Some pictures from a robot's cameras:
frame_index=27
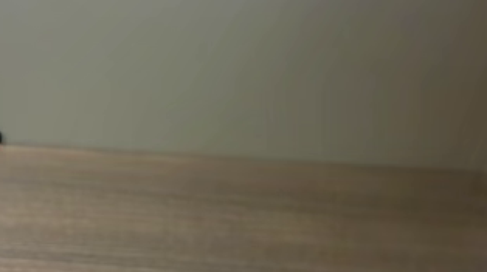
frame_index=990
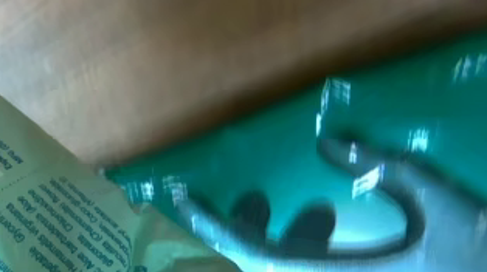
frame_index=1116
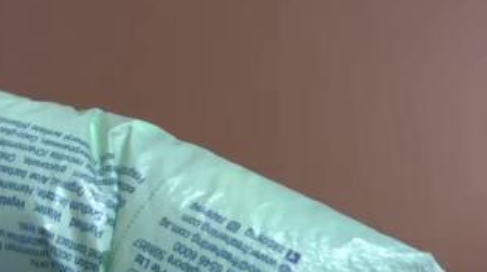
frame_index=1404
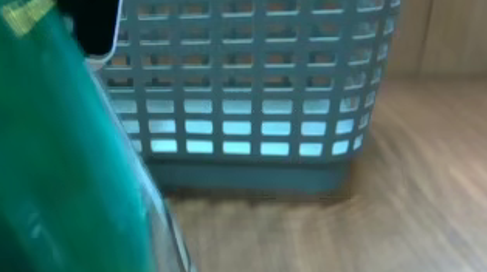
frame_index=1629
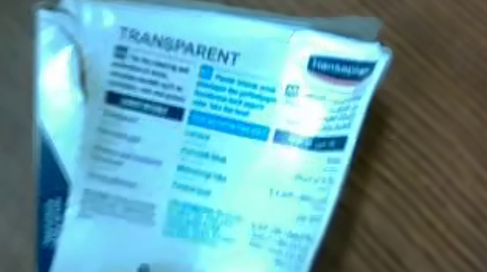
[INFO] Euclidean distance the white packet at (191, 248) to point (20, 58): 7.7 cm.
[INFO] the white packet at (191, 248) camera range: 11.0 cm.
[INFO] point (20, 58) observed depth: 13.9 cm.
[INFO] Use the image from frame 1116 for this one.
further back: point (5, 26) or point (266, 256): Point (5, 26).
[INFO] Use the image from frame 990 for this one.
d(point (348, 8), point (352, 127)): 3.5 cm.
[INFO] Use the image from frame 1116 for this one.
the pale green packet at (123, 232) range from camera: 7.0 cm.
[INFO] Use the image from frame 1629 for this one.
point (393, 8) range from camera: 14.5 cm.
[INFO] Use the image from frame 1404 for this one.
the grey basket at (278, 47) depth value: 44.5 cm.
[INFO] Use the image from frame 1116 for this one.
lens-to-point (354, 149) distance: 33.2 cm.
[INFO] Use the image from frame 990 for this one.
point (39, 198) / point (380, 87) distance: 10.8 cm.
